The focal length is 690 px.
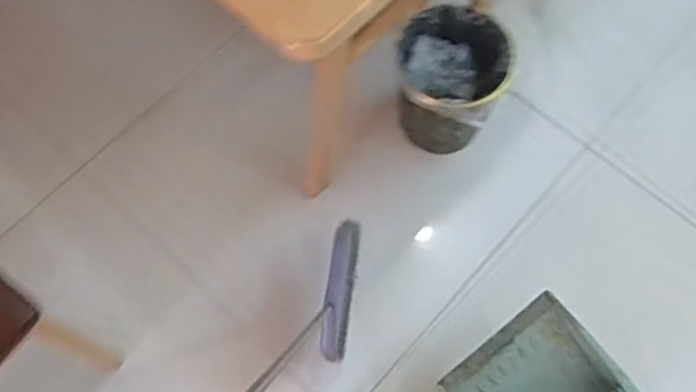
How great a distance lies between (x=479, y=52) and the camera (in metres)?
1.38

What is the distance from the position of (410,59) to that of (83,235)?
751 millimetres

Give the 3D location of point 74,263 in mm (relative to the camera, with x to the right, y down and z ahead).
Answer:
(-550, 135, 1393)

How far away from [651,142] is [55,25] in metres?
1.36

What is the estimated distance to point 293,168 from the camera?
140.0 centimetres

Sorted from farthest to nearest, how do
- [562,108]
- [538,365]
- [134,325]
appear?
[562,108], [134,325], [538,365]

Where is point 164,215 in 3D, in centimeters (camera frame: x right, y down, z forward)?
(-37.5, 3.9, 142.1)

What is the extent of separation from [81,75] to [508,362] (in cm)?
107.3

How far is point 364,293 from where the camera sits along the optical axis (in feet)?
4.65

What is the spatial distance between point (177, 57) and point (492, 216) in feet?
2.46

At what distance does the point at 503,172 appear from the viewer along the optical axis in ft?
4.93

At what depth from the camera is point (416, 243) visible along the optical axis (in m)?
1.46

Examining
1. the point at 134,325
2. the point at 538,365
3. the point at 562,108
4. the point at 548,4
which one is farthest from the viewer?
the point at 548,4

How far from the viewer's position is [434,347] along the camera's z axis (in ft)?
4.40

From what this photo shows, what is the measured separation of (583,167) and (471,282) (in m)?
0.35

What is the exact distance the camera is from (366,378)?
1.33 meters

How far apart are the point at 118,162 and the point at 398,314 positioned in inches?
26.21

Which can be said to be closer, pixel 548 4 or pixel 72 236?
pixel 72 236

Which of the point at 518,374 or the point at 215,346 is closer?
the point at 518,374

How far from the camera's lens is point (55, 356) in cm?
131.2

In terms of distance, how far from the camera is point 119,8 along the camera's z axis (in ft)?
5.01

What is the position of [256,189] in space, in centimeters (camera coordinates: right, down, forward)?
(-18.6, -1.3, 141.6)
